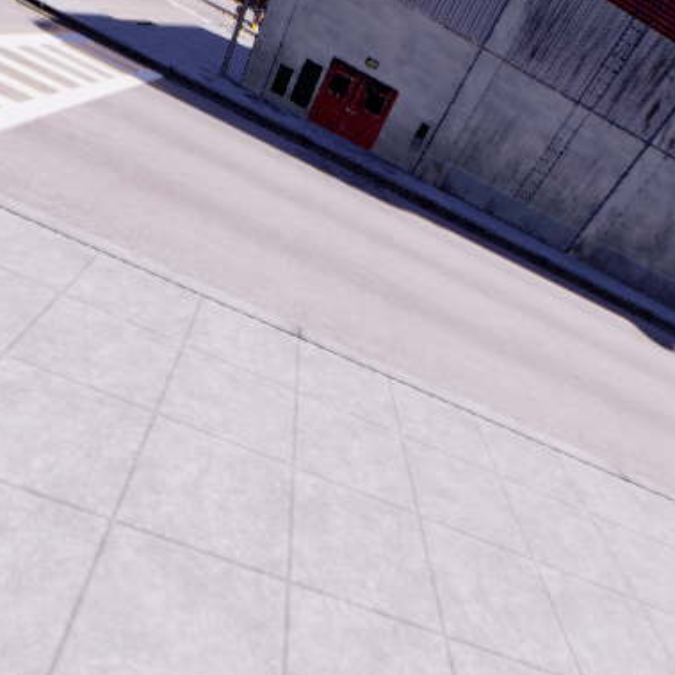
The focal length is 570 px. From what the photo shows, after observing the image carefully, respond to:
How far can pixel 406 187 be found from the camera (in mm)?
22084

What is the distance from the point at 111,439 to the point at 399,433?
10.7 feet

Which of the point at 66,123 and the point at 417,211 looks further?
the point at 417,211

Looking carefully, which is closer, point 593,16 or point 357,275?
point 357,275

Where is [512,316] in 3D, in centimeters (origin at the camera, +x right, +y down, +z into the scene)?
(406, -39, 1446)

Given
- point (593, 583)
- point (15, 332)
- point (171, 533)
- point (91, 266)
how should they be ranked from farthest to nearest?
1. point (91, 266)
2. point (593, 583)
3. point (15, 332)
4. point (171, 533)

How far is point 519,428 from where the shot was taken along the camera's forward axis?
7.91 metres

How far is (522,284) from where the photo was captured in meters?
18.6

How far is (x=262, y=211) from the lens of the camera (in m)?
12.0

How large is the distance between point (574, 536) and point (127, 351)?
16.3 ft

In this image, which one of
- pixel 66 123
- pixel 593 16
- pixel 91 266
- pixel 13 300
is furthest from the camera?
pixel 593 16

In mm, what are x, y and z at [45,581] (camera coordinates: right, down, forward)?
(-1601, 1331, 2794)

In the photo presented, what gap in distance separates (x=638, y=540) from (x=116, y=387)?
611 centimetres

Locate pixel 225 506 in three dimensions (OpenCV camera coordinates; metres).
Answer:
(-0.82, 1.24, 3.97)

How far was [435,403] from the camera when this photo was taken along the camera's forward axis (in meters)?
7.35

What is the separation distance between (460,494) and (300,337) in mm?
2648

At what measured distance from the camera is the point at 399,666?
3515 mm

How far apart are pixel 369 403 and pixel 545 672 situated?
10.4ft

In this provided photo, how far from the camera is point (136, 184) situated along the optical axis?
9747 millimetres

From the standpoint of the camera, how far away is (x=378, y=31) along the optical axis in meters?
24.2

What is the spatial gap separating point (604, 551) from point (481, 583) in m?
2.24

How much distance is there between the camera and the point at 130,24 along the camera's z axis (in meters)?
24.7

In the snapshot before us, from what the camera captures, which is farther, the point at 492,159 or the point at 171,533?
the point at 492,159
